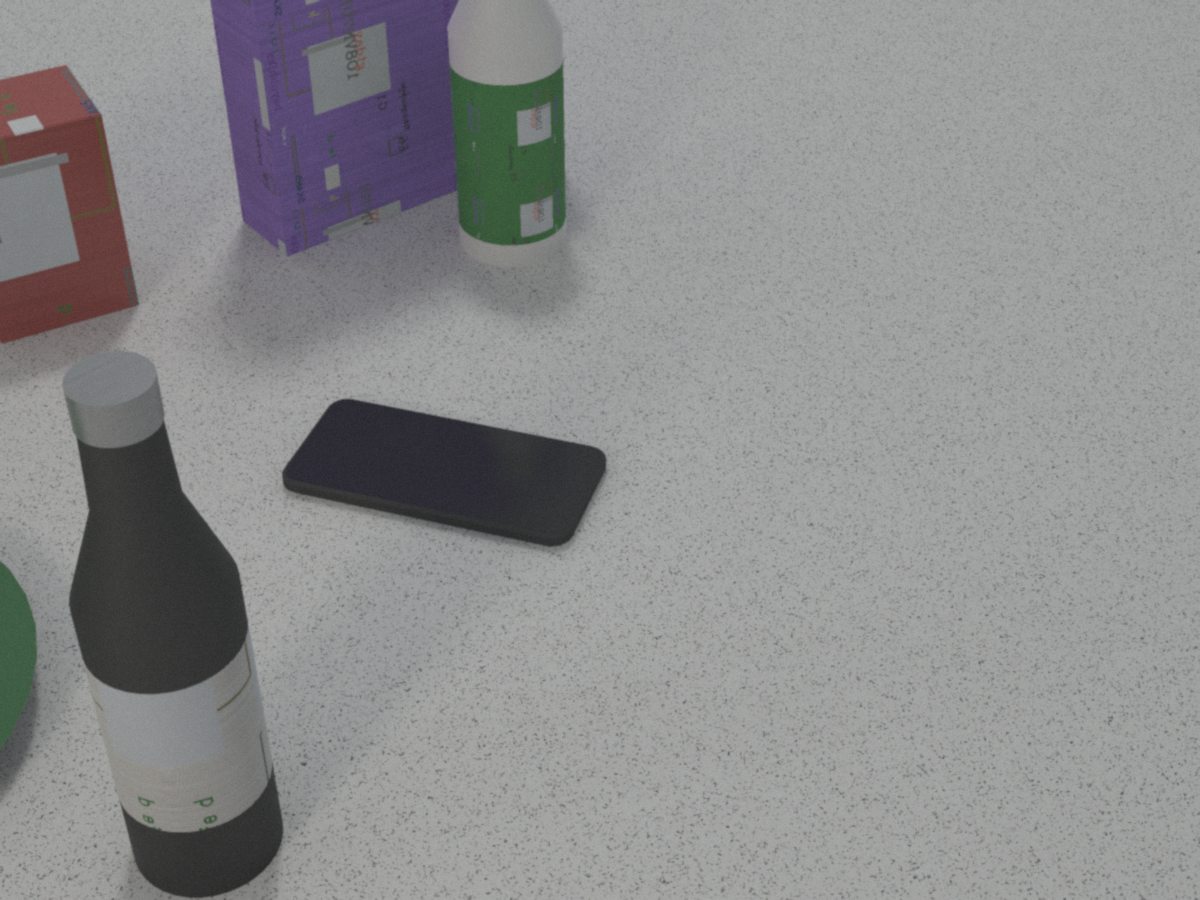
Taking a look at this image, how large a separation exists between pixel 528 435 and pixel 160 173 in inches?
14.67

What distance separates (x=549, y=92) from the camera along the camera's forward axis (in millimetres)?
992

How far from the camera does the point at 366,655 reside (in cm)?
80.1

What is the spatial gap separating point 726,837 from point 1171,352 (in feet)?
1.403

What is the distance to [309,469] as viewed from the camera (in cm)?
89.1

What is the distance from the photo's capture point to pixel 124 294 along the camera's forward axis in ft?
3.316

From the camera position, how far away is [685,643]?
80.7 cm

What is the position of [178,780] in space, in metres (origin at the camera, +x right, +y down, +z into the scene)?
(-0.155, 0.122, 0.654)

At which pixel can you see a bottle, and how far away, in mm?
[166, 646], 613 mm

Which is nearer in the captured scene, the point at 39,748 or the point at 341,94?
the point at 39,748

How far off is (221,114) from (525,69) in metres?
0.311

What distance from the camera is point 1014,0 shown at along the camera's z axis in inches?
52.60

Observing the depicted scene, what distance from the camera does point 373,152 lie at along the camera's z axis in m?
1.061

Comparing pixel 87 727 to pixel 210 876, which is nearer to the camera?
pixel 210 876

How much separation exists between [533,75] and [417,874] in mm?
464

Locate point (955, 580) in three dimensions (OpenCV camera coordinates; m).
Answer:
(0.168, 0.062, 0.839)

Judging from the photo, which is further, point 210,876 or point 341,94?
point 341,94

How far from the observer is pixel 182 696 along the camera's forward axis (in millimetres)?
629
